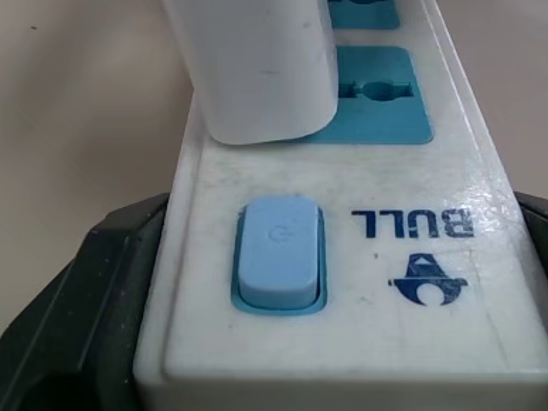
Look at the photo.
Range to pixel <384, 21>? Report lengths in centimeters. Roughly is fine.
12
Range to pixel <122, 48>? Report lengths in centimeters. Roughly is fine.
18
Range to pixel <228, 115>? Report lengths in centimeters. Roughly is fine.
9
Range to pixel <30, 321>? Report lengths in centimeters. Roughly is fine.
7
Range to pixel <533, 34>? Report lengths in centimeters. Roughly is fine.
19
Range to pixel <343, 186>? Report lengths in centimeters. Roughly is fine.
9
